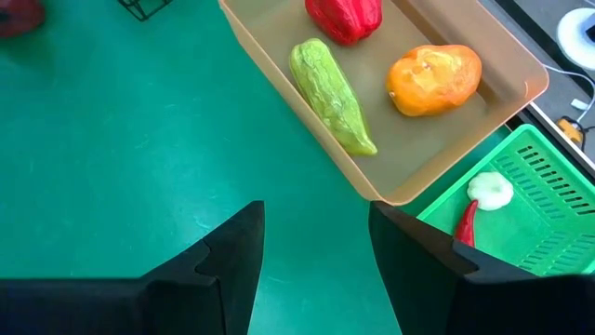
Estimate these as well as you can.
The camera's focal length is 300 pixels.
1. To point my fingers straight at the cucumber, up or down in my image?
up
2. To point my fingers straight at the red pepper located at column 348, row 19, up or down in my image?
up
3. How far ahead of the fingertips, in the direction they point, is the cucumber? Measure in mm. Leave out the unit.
178
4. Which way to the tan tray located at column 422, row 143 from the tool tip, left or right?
right
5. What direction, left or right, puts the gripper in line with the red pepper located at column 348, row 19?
right
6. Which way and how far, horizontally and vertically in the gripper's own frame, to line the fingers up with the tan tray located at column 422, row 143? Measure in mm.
right 117, then down 31
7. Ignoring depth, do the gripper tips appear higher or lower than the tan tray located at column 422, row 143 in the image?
lower
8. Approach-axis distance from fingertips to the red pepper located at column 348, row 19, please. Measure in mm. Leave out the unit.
218
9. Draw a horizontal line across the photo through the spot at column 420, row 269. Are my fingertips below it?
no
